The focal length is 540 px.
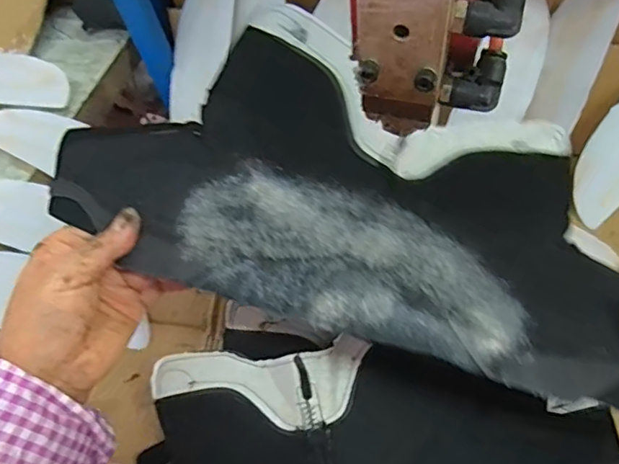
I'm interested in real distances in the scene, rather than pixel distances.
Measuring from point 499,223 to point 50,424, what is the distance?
291mm

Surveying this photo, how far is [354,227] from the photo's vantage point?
1.124 feet

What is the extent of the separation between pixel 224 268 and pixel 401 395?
6.77 inches

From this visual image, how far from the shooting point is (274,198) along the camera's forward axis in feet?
1.145

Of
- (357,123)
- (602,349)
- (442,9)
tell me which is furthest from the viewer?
(357,123)

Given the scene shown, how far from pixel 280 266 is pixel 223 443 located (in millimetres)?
184

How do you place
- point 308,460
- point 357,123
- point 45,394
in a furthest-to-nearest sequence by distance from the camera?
point 308,460
point 357,123
point 45,394

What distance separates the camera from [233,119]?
36.3cm

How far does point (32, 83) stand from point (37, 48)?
0.059m

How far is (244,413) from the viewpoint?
427 millimetres

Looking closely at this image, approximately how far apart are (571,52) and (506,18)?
0.350m

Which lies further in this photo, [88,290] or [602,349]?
[88,290]

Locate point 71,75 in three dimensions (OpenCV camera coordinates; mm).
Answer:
(-271, -180, 664)

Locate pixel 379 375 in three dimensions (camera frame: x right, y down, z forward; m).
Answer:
(0.054, 0.111, 0.411)

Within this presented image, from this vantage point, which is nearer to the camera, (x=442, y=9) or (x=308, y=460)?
(x=442, y=9)

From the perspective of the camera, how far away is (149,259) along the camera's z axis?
1.174ft

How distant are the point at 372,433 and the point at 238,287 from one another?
0.157m

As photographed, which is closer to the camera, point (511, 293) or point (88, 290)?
point (511, 293)

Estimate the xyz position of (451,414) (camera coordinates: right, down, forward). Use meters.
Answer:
(0.109, 0.140, 0.400)

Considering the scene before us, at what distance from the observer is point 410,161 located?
14.64 inches

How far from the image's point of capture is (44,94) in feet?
2.164

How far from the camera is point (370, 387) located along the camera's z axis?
1.345 feet

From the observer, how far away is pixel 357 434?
0.397 m
